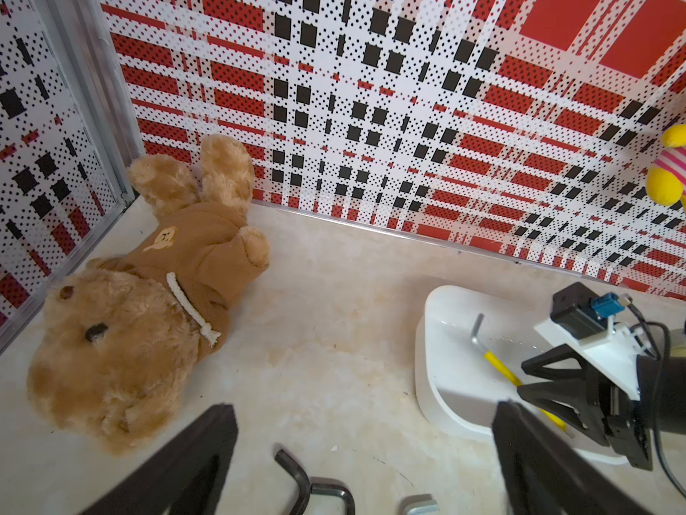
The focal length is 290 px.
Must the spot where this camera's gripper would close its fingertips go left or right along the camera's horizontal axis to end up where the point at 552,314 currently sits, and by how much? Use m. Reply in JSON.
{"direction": "right", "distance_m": 0.173}

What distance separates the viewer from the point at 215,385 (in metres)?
0.314

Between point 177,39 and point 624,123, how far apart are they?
62.0cm

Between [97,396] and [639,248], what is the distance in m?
0.868

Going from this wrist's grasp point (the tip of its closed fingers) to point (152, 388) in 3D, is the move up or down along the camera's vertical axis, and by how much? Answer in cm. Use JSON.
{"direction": "down", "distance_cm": 4.6}

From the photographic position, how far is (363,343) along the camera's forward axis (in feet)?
1.244

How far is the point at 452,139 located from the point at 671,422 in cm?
38.2

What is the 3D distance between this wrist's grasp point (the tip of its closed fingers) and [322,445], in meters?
0.243

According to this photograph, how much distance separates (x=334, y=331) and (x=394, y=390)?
100mm

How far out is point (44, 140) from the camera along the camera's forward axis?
0.362 meters

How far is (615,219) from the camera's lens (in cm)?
51.5

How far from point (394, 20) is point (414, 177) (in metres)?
0.215

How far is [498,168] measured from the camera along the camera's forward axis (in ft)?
1.530

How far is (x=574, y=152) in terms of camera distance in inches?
17.01

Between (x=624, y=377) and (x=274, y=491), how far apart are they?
0.318 metres

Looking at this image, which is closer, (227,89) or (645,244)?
(227,89)

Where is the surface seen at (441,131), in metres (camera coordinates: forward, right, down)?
(0.429, 0.151, -0.180)

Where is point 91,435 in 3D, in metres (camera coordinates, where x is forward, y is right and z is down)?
(0.226, -0.183, 0.122)

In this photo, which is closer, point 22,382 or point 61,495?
point 61,495

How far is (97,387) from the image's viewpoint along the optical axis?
22.4 cm

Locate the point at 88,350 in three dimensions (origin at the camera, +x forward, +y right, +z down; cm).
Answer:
(22.7, -18.7, 6.4)

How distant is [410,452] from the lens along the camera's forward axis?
0.310 meters

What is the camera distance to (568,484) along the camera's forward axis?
0.061m

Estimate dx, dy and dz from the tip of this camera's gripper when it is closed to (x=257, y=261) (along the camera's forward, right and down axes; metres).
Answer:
(0.179, -0.085, -0.046)

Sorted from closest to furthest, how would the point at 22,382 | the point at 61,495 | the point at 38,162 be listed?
the point at 61,495 < the point at 22,382 < the point at 38,162

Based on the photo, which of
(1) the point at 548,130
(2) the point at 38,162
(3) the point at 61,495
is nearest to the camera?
(3) the point at 61,495

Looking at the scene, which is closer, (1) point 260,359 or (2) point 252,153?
(1) point 260,359
